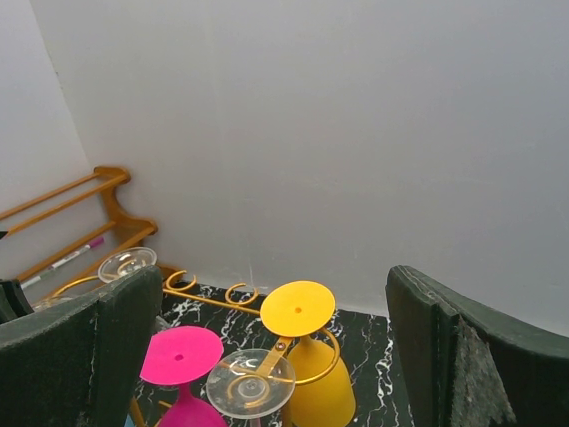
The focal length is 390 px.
What distance separates the surface at (416,355) from the camera? Round it.
The camera is 12 cm from the surface at (416,355).
Let me know the depth of the surface at (262,221). Round it.
Its depth is about 87 cm.
How far away from the viewer does the surface at (472,293) sit? Round it.
Approximately 77 cm.
Estimate depth: the surface at (135,355). Round it.
Looks like 12 cm.
How far is the surface at (71,375) from me, looking through this camera? Round it.
9 cm.
How far does the surface at (287,220) lie from the point of view of this shot? Round it.
I'd estimate 85 cm.
